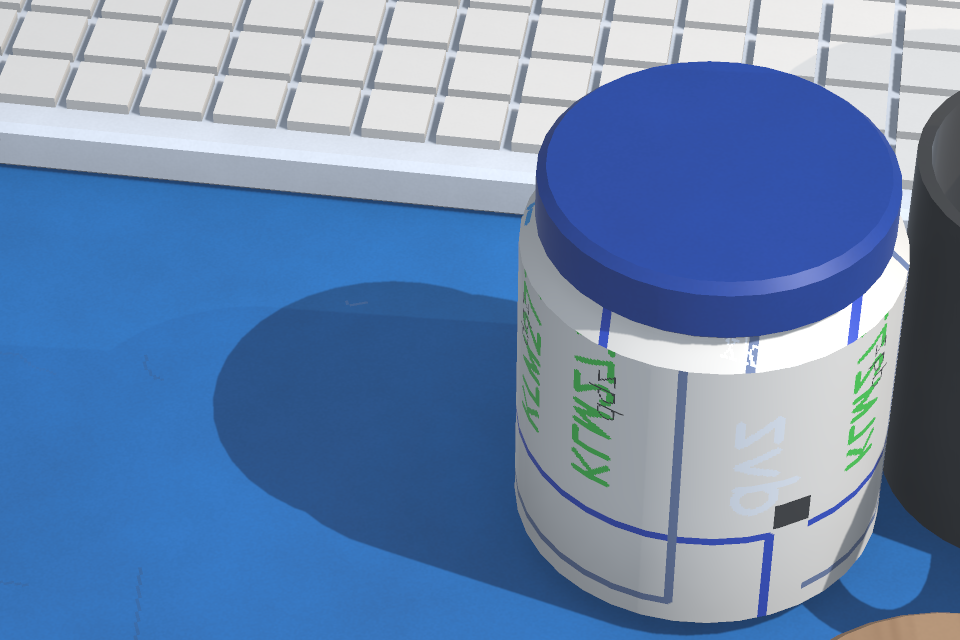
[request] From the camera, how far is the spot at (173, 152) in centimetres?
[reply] 77.3 cm
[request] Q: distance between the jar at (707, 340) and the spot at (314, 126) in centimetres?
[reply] 18.9 cm
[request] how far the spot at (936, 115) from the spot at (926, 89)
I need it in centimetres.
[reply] 12.4 cm
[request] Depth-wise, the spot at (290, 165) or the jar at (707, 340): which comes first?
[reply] The jar at (707, 340)
